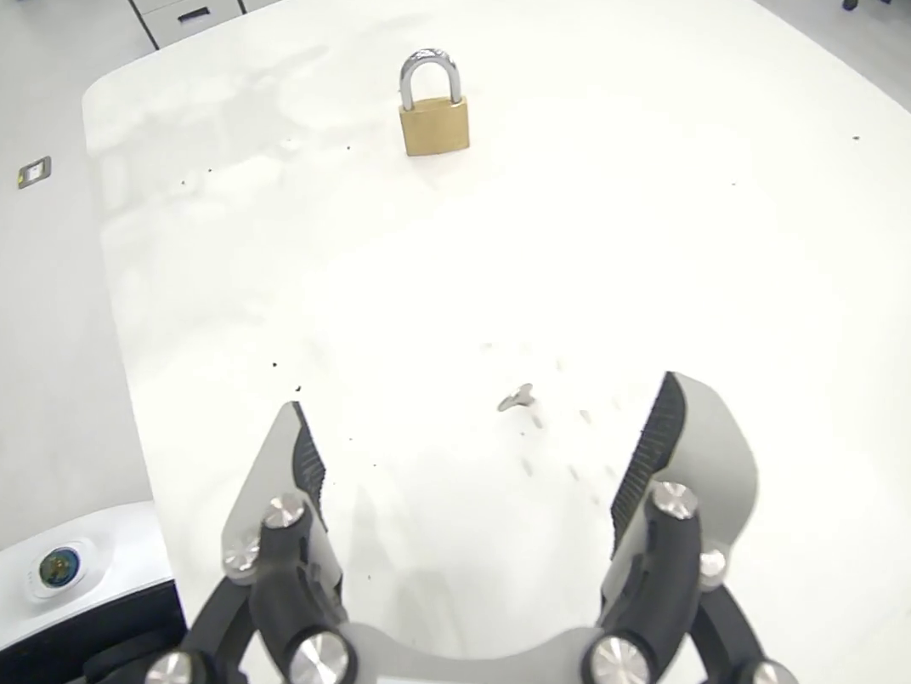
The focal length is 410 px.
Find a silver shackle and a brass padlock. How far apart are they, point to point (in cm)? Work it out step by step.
Silver shackle: pixel (430, 55), depth ≈ 22.9 cm
Brass padlock: pixel (434, 124), depth ≈ 26.4 cm
Gap in the image plane ≈ 2.0 cm
Depth gap = 26.4 - 22.9 = 3.5 cm
Total distance = sqrt(gap in the image plane^2 + depth gap^2) = sqrt(2.0^2 + 3.5^2) = 4.0 cm
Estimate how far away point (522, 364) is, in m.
0.217
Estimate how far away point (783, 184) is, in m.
0.255
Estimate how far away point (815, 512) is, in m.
0.180
